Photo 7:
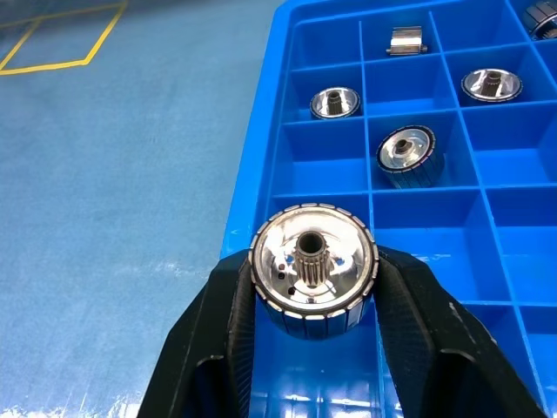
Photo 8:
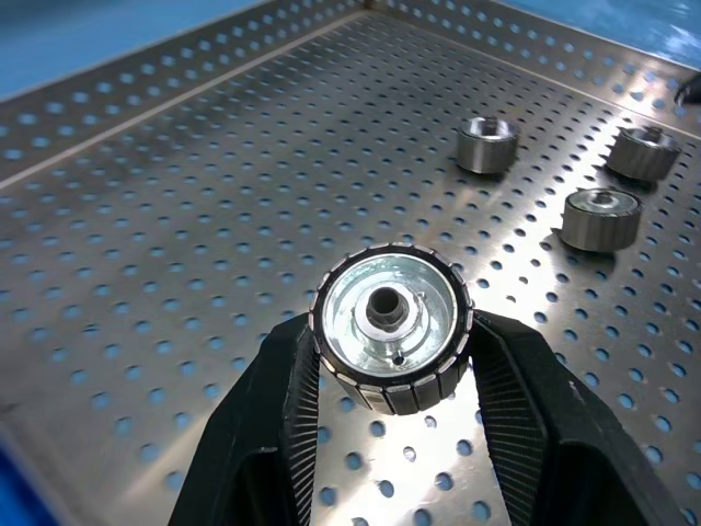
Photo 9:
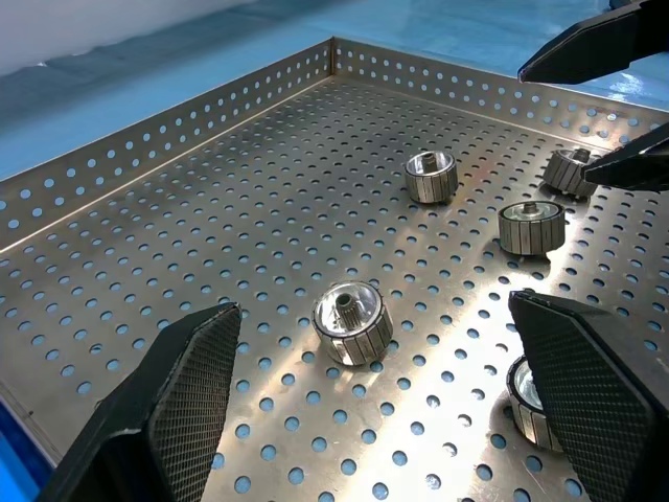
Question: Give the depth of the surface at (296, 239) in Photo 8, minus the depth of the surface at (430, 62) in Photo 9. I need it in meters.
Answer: -0.157 metres

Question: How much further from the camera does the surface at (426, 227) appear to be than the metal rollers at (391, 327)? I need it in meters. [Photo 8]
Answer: about 0.162 metres

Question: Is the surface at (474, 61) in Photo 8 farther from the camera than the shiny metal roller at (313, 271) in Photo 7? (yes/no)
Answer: yes

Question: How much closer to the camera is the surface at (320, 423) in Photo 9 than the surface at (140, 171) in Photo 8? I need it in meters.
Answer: 0.087 metres

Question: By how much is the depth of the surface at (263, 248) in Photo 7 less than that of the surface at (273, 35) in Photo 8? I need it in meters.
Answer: 0.282 metres

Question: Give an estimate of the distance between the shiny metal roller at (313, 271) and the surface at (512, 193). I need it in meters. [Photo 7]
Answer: about 0.132 metres

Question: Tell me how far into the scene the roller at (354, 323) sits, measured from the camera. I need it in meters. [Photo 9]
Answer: about 0.207 metres

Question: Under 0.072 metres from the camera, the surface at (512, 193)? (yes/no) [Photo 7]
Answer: no

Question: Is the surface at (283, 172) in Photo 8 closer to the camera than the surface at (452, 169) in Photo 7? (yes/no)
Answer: no

